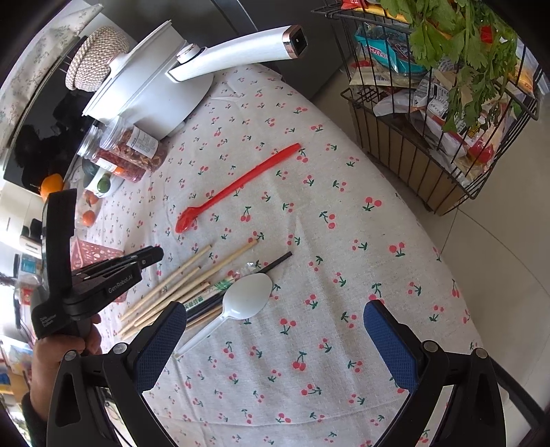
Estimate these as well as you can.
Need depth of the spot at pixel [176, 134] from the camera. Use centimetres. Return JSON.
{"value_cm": 31.9}

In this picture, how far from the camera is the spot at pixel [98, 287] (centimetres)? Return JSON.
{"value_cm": 11.3}

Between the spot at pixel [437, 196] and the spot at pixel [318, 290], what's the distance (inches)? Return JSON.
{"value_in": 12.8}

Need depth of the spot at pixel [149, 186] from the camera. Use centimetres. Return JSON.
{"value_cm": 31.1}

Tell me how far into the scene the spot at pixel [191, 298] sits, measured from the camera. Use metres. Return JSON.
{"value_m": 0.223}

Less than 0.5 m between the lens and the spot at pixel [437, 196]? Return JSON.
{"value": true}

